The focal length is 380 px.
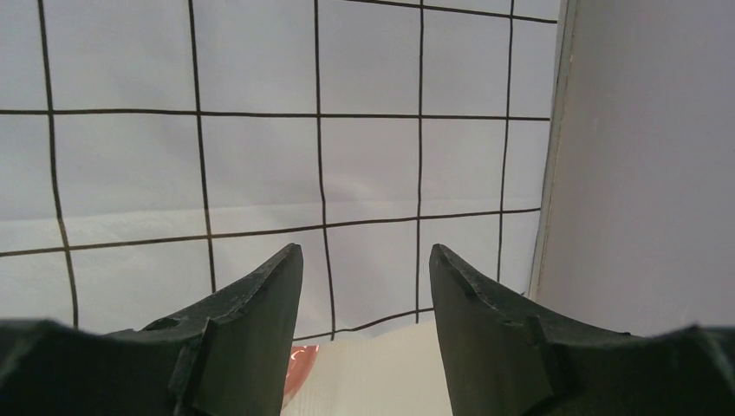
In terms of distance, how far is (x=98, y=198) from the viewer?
23.3cm

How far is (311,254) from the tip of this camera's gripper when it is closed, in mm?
141

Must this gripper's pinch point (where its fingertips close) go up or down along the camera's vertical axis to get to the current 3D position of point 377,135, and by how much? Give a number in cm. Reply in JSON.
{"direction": "up", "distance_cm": 7.2}

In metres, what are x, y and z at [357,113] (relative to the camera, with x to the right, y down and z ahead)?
(-0.010, -0.070, 0.279)

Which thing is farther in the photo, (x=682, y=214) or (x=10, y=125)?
(x=682, y=214)

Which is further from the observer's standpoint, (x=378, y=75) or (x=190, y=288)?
(x=378, y=75)

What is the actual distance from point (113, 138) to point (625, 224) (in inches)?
15.85

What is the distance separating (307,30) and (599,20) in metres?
0.268

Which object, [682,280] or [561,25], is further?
[561,25]

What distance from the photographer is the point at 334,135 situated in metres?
0.276

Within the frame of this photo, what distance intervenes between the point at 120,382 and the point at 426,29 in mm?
297

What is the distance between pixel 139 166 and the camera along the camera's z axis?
0.238 meters

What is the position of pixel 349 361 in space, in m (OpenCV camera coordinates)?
(-0.017, 0.127, 0.308)

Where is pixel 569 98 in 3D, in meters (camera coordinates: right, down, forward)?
(0.184, -0.102, 0.344)

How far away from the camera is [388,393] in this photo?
32.6cm

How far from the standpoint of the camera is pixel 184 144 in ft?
0.801

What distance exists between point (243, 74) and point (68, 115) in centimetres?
10.6

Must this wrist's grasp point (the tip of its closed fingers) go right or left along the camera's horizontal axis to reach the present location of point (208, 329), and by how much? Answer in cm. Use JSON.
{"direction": "left", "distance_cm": 2.7}

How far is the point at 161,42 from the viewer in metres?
0.232

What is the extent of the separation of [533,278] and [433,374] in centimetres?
15.1

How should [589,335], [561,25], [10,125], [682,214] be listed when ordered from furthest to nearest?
[561,25]
[682,214]
[10,125]
[589,335]

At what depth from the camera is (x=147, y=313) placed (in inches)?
9.90

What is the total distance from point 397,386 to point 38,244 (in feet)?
0.929

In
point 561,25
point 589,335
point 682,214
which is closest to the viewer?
point 589,335

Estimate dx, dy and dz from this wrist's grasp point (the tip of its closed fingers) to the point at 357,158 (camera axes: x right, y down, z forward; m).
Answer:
(-0.008, -0.055, 0.135)

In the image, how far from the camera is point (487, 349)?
80mm

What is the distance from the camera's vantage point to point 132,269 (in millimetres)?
244
